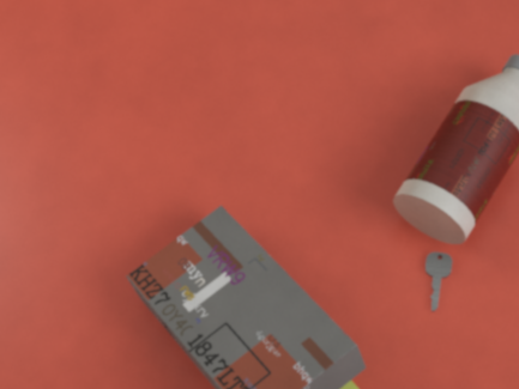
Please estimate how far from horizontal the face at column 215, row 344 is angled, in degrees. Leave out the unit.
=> 16
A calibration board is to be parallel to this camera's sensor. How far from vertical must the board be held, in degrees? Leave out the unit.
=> 65
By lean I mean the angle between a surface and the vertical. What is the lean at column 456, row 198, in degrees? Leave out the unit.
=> 64
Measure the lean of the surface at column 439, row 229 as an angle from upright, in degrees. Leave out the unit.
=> 0
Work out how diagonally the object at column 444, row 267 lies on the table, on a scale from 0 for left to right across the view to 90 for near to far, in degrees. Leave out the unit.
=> 80
